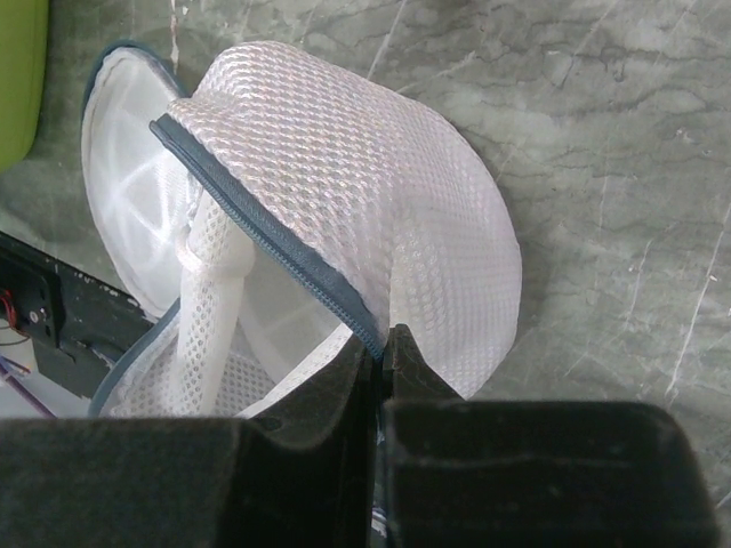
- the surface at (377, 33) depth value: 21.9 cm.
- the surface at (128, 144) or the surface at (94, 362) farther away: The surface at (94, 362).
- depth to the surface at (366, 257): 13.0 cm.
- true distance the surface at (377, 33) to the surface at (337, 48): 2.2 cm.
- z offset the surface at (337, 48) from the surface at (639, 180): 5.2 cm.
